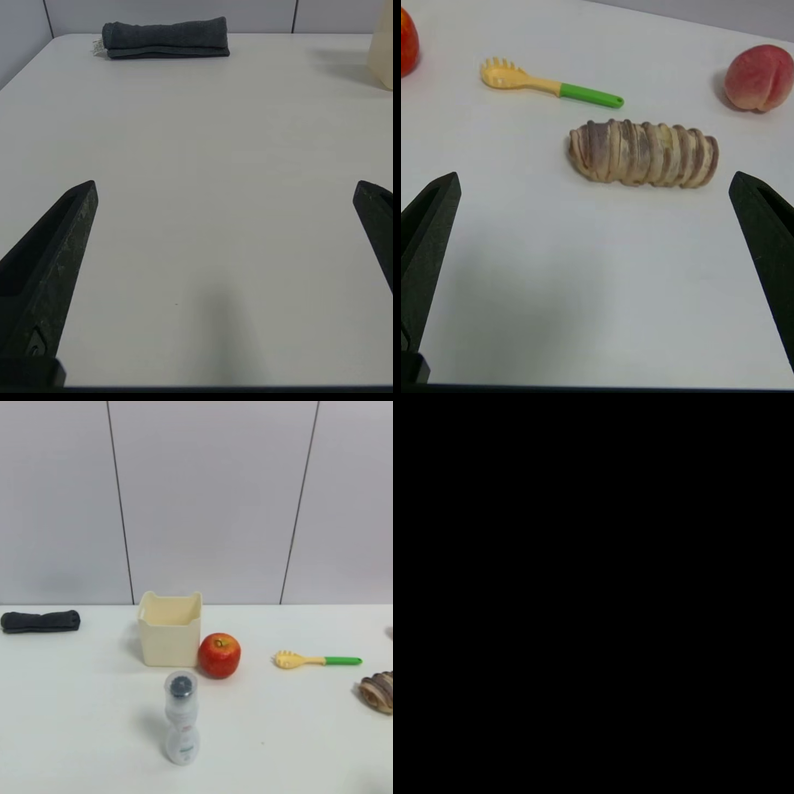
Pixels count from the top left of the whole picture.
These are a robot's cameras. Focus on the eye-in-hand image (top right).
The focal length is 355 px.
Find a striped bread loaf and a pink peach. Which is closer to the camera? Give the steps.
Striped bread loaf: at (643, 153), depth ~ 33.8 cm
Pink peach: at (760, 77), depth ~ 38.3 cm
Compare the depths: 33.8 < 38.3
Closer: striped bread loaf
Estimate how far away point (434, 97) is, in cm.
40.8
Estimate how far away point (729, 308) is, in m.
0.305
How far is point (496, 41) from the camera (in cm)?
46.6
